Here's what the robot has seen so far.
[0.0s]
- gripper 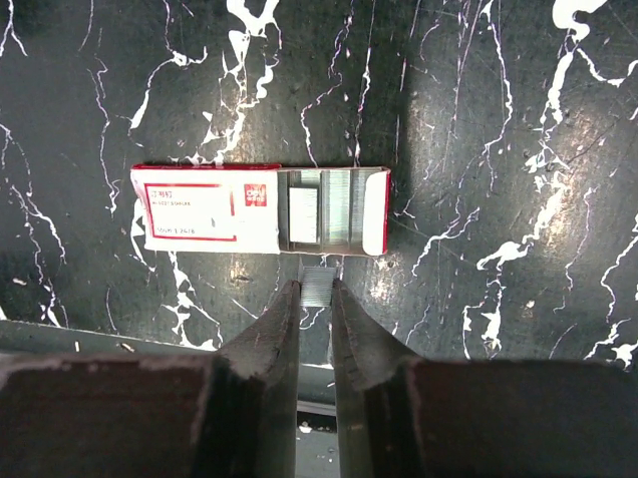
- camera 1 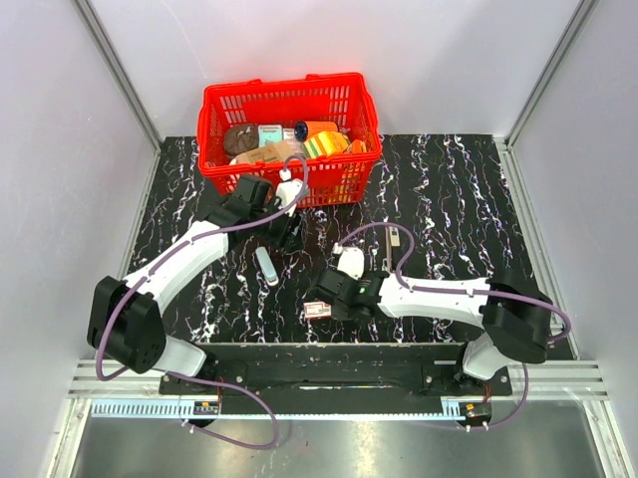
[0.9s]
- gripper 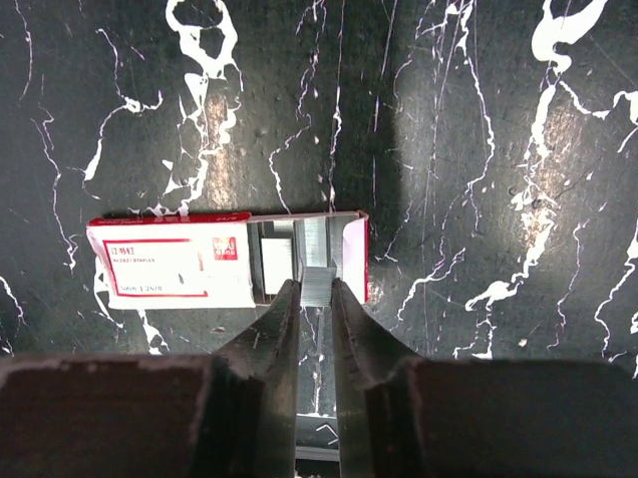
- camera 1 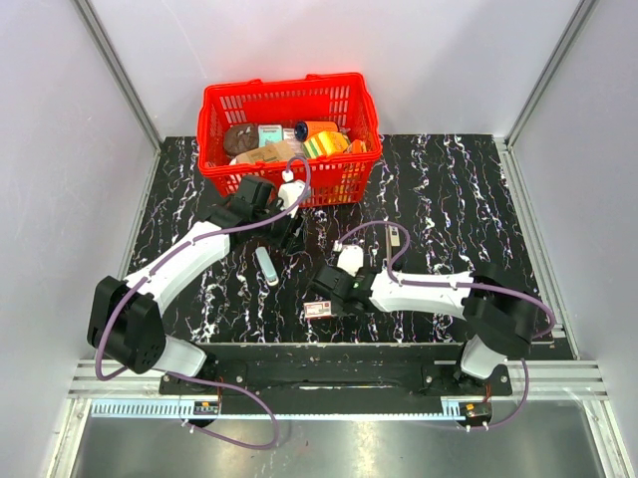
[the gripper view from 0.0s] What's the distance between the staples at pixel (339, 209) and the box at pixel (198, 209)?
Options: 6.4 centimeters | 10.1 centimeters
6.4 centimeters
